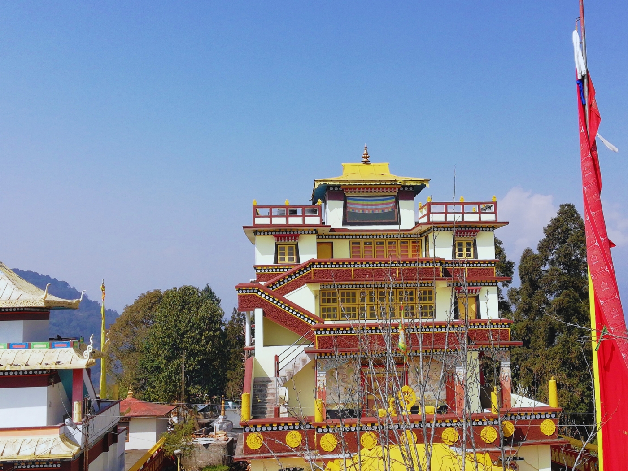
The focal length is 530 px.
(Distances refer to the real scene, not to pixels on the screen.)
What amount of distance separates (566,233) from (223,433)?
2140 centimetres

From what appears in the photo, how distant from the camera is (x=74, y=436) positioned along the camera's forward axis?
1900 cm

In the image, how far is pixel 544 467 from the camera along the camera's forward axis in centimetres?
1917

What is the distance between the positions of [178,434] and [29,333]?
9.26 meters

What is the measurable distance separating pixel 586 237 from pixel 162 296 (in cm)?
3669

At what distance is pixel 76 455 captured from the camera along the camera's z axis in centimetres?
1837

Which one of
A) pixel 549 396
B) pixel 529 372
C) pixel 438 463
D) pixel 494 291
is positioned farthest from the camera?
pixel 529 372

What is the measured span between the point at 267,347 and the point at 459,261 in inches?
369

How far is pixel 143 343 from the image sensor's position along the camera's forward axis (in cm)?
4427

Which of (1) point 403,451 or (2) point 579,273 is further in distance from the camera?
(2) point 579,273

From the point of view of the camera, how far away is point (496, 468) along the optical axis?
47.5 ft

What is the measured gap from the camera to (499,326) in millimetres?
21456

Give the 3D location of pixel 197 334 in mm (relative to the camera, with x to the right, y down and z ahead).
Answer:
(-8637, 7377, 39702)

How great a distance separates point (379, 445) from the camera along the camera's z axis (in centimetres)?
1620

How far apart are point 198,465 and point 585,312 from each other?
20982mm

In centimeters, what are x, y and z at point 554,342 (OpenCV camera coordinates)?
(1286, 575, 2859)

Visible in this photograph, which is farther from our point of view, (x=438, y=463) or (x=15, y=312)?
(x=15, y=312)

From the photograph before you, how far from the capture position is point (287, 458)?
58.8ft

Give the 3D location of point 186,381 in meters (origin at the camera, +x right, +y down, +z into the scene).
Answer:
(-9.25, 10.63, 38.92)

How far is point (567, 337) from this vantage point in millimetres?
27290

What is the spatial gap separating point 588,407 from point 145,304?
3857 centimetres

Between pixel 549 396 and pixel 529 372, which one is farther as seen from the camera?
pixel 529 372

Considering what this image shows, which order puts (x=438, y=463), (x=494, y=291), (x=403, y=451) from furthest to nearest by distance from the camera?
(x=494, y=291) → (x=438, y=463) → (x=403, y=451)
